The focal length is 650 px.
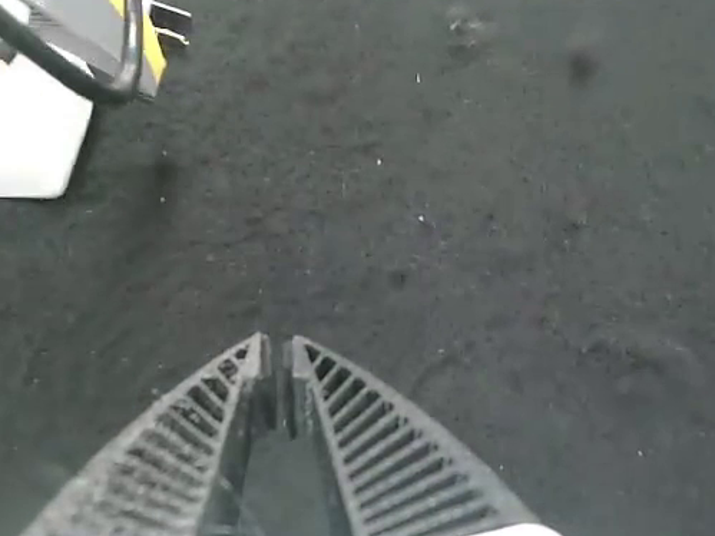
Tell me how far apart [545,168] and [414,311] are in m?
0.076

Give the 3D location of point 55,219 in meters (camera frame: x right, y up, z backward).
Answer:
(-0.096, 0.015, -0.204)

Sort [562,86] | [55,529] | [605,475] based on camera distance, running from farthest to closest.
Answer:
[562,86] > [605,475] > [55,529]

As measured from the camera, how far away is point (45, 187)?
0.661 feet

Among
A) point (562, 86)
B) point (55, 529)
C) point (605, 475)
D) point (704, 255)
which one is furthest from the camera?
point (562, 86)

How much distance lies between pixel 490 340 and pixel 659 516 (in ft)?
0.222

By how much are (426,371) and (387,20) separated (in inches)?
5.60

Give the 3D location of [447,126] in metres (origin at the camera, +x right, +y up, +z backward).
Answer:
(0.033, 0.052, -0.240)

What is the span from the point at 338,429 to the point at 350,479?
13 mm

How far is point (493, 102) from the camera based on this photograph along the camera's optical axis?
247mm

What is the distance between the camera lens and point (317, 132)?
23.1 centimetres

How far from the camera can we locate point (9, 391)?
0.594 feet

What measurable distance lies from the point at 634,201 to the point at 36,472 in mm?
211

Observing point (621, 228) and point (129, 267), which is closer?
point (129, 267)

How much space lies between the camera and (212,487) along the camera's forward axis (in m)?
0.092

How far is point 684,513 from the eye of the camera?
0.192 meters

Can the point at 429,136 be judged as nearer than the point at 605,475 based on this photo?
No

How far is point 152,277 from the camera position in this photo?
20.1cm

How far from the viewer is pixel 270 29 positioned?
0.249 meters

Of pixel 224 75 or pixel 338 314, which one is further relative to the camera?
pixel 224 75

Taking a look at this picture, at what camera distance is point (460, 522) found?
3.40 inches

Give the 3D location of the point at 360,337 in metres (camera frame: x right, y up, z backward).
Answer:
(0.001, -0.022, -0.202)

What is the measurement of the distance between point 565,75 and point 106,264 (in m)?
0.184
